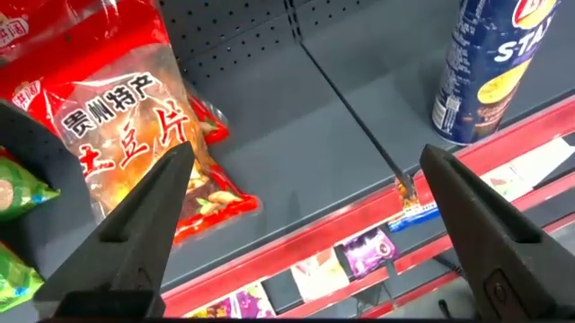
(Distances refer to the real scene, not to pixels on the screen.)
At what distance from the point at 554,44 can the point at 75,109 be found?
1.791 ft

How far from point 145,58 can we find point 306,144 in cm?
20.1

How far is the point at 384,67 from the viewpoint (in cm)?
40.3

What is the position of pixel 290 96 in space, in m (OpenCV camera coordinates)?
(0.004, -0.104, 0.421)

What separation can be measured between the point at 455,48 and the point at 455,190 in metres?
0.192

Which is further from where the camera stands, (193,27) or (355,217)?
(193,27)

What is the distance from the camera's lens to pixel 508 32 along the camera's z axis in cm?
20.4

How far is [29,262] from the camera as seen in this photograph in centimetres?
39.3

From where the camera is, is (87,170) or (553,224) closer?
(87,170)

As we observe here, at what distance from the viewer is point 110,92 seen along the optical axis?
0.304 m

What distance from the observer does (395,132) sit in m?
0.345

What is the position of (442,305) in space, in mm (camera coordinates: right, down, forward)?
(515, 451, 991)

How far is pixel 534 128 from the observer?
12.40 inches

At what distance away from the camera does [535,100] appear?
31.9 cm

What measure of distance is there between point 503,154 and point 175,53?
43.3 centimetres

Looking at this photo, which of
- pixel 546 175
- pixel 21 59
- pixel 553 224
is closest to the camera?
pixel 21 59

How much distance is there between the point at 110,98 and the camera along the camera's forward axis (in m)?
0.305

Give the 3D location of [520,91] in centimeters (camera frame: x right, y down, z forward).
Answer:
(25.9, -8.8, 33.0)

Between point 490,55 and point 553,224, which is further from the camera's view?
point 553,224

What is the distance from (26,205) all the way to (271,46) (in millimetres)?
428

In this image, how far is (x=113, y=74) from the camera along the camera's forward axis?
30.0cm

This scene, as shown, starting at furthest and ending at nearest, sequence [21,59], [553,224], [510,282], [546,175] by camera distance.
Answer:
1. [553,224]
2. [546,175]
3. [21,59]
4. [510,282]

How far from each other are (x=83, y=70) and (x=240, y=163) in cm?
19.3
